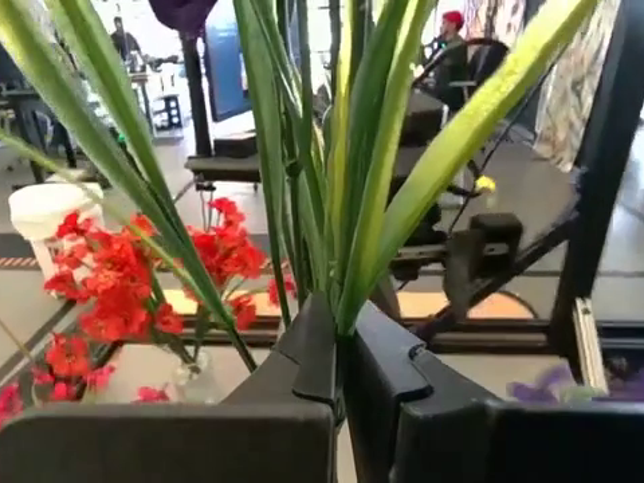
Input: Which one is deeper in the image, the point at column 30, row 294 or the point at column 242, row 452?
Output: That's the point at column 30, row 294.
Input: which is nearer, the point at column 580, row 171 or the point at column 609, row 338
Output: The point at column 580, row 171 is closest.
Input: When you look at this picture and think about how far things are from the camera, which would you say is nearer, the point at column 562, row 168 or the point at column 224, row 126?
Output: Should be the point at column 224, row 126.
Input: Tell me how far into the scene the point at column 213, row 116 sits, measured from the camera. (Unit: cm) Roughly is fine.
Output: Roughly 111 centimetres from the viewpoint.
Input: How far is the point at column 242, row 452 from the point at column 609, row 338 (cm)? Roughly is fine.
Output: Estimated: 81 centimetres.
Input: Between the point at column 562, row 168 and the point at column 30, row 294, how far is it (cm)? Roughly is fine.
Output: That's roughly 453 centimetres.
